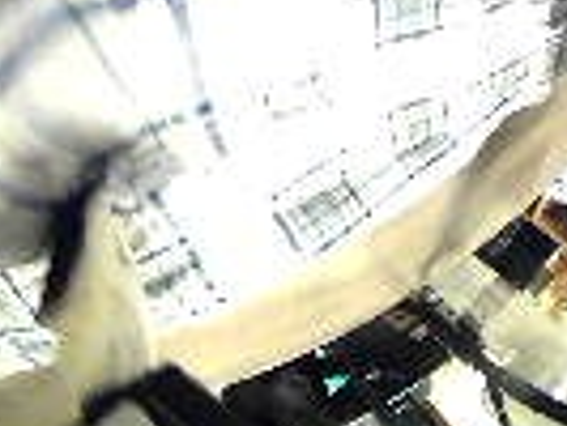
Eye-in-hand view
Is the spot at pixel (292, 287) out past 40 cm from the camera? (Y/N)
N

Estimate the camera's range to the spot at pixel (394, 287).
~34.0 cm

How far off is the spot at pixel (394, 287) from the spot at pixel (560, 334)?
~30.0 cm

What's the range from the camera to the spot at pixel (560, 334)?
~37.0 cm

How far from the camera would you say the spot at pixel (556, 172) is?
~44.6 cm

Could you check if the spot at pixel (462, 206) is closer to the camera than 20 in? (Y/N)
Y

